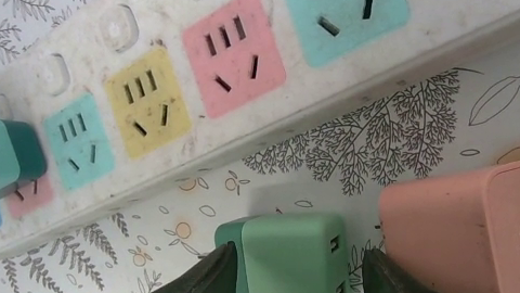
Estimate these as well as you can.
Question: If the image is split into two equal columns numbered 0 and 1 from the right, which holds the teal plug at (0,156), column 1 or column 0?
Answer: Column 1.

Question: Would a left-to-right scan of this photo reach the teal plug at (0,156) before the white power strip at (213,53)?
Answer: Yes.

